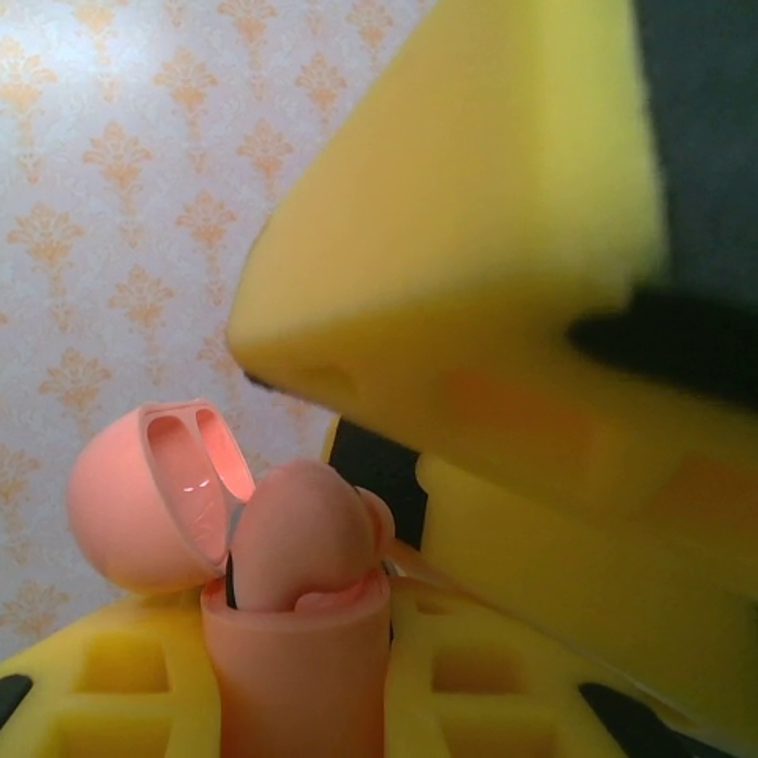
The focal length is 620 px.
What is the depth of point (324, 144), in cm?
62.7
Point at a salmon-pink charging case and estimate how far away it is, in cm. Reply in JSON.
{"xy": [161, 482], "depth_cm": 6.1}
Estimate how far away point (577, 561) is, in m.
0.081
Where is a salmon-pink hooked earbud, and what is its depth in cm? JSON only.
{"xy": [311, 536], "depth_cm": 6.2}
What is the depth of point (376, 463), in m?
0.097
